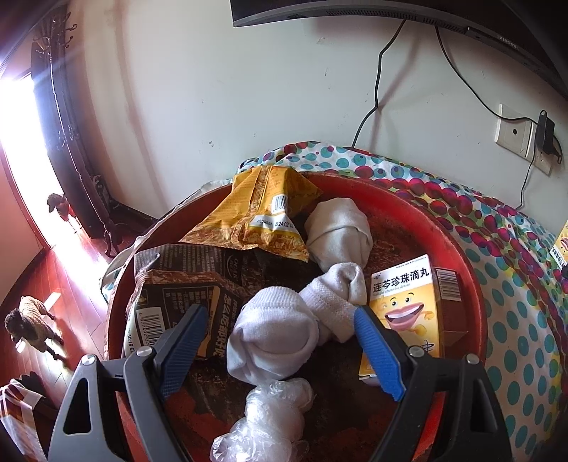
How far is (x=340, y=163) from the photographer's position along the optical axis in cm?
37.4

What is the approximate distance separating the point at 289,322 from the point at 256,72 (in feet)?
1.747

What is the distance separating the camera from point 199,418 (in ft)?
0.360

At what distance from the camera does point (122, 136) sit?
873mm

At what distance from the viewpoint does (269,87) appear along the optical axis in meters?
0.408

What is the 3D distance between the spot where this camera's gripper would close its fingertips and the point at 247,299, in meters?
0.040

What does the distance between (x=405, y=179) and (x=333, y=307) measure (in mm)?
285

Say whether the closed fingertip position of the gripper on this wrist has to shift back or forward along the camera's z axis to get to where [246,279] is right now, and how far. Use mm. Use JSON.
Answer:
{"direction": "forward", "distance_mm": 46}

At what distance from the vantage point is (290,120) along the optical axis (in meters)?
0.444

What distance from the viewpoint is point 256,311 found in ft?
0.371

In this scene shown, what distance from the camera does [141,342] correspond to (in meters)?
0.111

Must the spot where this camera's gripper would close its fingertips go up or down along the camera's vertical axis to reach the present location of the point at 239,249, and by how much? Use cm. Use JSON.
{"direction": "up", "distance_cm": 3.1}

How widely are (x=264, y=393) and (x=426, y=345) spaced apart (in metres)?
0.092

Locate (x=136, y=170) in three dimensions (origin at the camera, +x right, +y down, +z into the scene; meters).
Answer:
(-0.831, -0.430, 1.007)

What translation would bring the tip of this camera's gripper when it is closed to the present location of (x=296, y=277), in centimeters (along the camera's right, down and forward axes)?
(1.5, -0.5, 6.9)

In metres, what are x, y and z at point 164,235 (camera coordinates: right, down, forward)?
(-0.130, -0.012, 0.222)

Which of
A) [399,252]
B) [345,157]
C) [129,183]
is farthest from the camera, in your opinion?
[129,183]

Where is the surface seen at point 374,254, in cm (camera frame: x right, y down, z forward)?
(9.7, 1.0, 21.1)

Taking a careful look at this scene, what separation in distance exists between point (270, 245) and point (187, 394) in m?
0.136

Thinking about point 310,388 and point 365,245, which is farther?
point 365,245

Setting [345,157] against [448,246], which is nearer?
[448,246]

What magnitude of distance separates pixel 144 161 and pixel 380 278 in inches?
45.82

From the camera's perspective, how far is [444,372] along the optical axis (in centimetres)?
5.4

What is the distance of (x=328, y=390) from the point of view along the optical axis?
123mm

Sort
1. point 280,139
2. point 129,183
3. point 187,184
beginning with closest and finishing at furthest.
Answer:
1. point 280,139
2. point 187,184
3. point 129,183

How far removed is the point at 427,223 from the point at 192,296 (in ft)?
0.741
